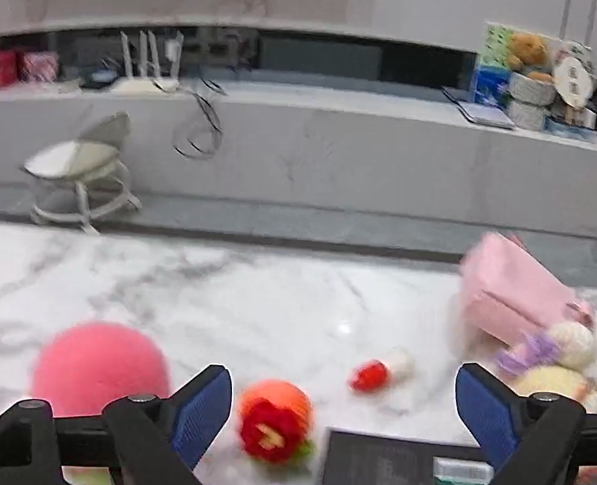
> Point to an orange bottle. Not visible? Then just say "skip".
skip
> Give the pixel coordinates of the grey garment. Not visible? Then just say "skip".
skip
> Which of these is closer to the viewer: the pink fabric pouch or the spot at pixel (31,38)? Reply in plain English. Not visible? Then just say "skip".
Of the pink fabric pouch and the spot at pixel (31,38), the one in front from the camera's view is the pink fabric pouch.
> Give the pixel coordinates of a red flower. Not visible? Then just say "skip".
(274,415)
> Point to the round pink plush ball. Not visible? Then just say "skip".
(99,364)
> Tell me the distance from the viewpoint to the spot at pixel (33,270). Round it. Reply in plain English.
From the viewpoint of this photo, the spot at pixel (33,270) is 43 cm away.
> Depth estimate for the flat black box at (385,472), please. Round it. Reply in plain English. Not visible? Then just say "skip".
The camera depth at the flat black box at (385,472) is 22 cm.
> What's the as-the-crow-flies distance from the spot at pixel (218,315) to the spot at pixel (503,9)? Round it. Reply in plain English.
The segment joining the spot at pixel (218,315) and the spot at pixel (503,9) has a length of 146 cm.
